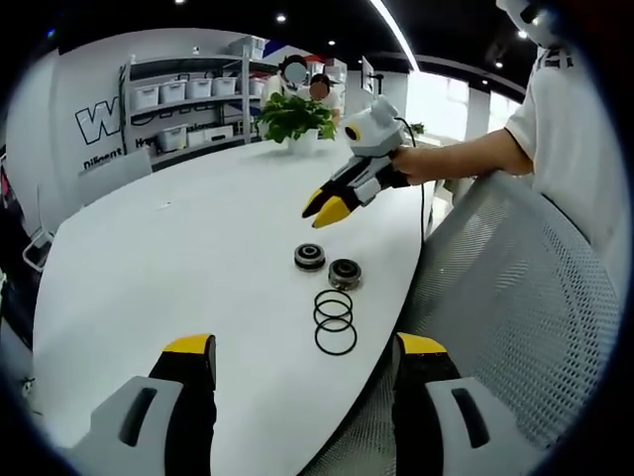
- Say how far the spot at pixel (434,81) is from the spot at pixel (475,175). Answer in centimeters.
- 578.2 centimeters
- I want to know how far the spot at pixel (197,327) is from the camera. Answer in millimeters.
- 195 millimeters
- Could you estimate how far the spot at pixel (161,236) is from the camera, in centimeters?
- 34.1 centimeters
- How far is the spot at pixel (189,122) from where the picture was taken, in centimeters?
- 207.6 centimeters
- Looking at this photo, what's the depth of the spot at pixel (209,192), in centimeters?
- 52.3 centimeters
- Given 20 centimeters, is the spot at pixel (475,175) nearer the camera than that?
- No
